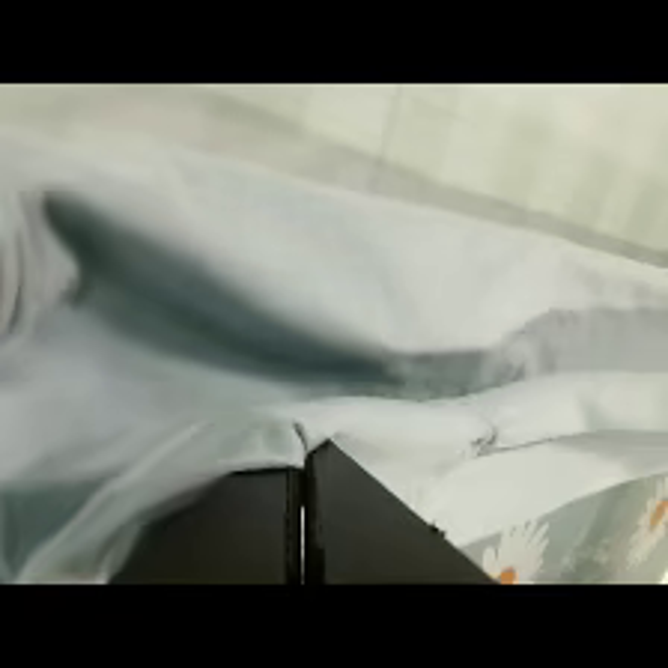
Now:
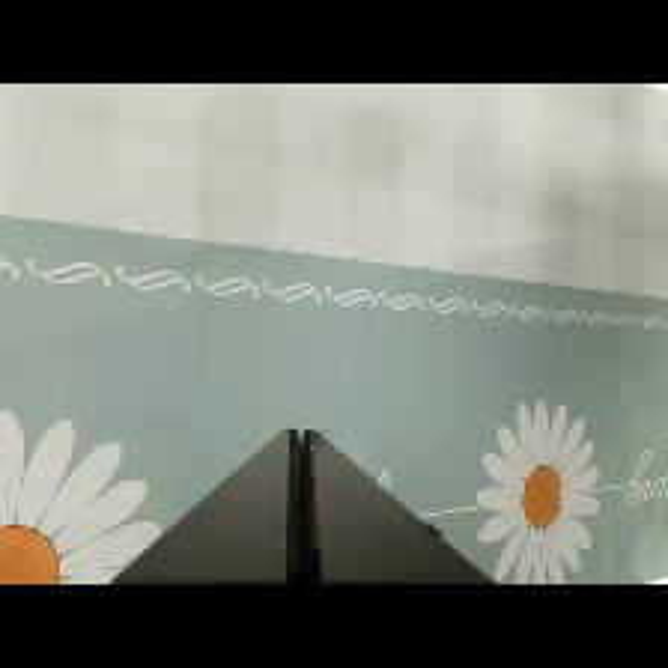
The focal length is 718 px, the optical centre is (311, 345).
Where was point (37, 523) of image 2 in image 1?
out of view
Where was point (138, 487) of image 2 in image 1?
out of view
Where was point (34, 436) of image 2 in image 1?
out of view
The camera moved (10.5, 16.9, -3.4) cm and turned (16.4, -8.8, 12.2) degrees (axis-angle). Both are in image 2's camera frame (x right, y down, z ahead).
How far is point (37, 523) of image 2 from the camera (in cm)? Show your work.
Match in image 1: out of view, so can't triangulate
Depth by eye: about 26.3 cm
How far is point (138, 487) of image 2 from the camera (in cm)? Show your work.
Match in image 1: out of view, so can't triangulate
Depth by eye: about 28.6 cm
